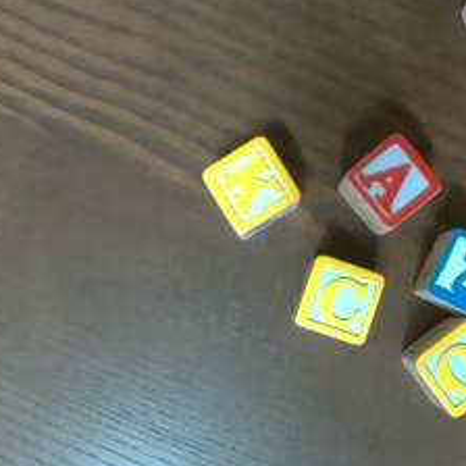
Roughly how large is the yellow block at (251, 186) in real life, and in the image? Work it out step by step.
True size ≈ 3.2 cm
Edge pixels: (231, 153), (272, 220)
Size in pixels = √((272 − 231)² + (220 − 153)²) = 79 px
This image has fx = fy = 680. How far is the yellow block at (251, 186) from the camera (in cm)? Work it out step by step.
Distance from the camera = focal length × true size / size in pixels = 680 × 3.2 / 79 = 27.5 cm
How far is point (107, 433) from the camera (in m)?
0.302
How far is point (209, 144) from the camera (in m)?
0.301
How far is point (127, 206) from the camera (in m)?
0.301
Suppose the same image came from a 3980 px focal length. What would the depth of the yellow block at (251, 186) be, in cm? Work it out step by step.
Distance from the camera = focal length × true size / size in pixels = 3980 × 3.2 / 79 = 161.2 cm
